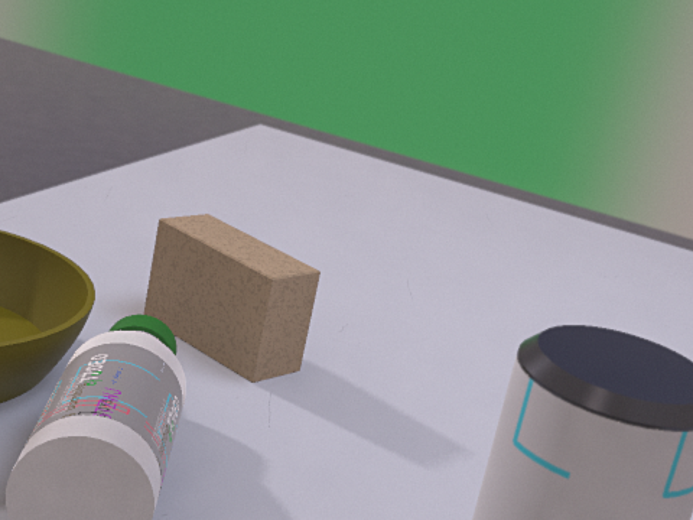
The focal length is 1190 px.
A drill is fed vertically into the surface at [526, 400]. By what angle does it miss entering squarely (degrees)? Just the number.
90
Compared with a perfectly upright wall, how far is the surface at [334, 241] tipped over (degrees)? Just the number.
90
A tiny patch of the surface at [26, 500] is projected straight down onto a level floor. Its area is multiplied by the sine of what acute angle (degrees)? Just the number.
0
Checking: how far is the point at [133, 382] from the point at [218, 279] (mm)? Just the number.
140
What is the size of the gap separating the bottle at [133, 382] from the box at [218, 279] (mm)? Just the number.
48
